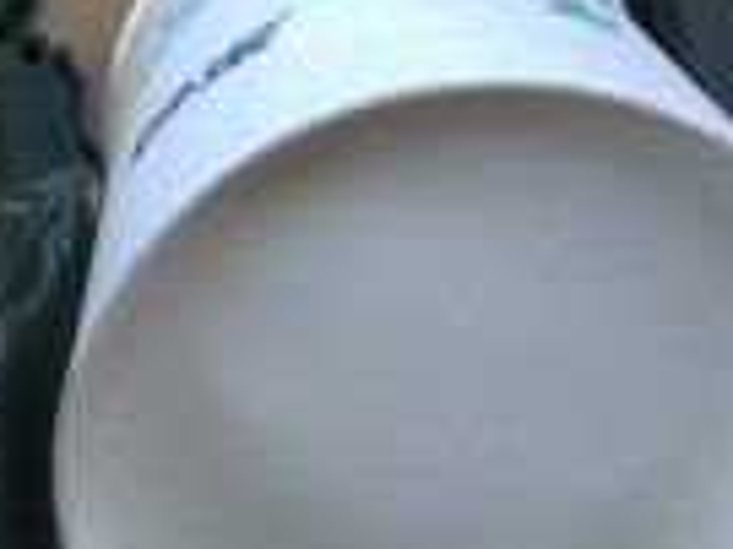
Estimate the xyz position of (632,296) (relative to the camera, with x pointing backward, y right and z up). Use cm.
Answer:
(-7.3, 1.6, -0.1)

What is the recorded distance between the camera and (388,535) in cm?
8.4

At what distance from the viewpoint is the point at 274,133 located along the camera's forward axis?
0.068m

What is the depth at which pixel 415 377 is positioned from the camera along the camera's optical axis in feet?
0.245

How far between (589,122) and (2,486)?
4.2 cm

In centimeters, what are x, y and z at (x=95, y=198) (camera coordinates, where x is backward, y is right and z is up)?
(-9.6, -2.2, 0.6)

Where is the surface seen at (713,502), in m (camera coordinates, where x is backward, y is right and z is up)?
(-0.078, 0.022, -0.015)

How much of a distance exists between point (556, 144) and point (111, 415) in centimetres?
3.2

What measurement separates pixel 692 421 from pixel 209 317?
0.031m

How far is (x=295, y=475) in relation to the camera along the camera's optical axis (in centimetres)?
7.6

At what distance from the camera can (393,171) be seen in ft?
0.229

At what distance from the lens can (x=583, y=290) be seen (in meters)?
0.073

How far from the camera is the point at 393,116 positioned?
68 mm

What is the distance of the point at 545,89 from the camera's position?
0.220 feet

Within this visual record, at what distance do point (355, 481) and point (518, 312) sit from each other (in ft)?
0.050

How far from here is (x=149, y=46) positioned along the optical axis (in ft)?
0.345
